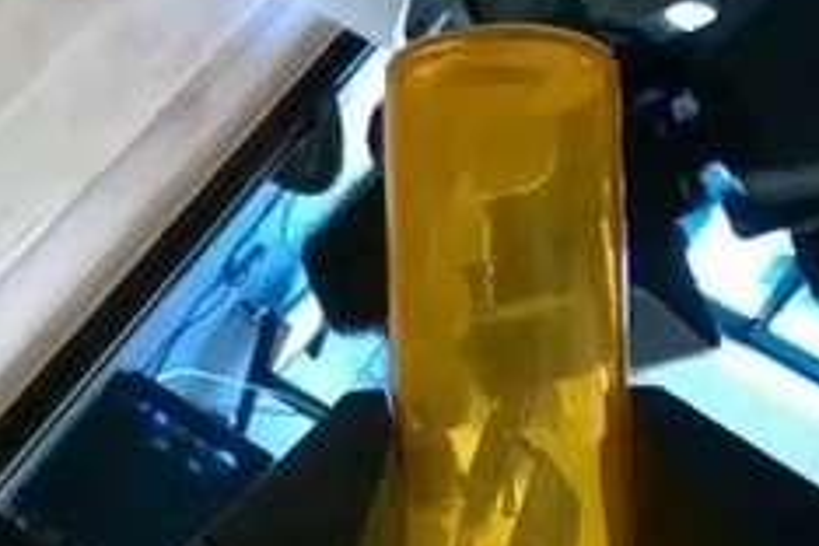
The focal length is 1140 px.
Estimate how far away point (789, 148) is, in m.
0.107
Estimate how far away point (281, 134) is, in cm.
67.9
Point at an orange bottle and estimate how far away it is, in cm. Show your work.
Location: (498, 369)
Edge pixels: (393, 381), (624, 378)
Span in the image = sqrt((624 - 393)^2 + (381 - 378)^2) = 231 px
True span: about 2.0 cm
Depth = focal length * true span / span in the image = 1140 * 2.0 / 231 = 9.9 cm
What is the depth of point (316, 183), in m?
0.717
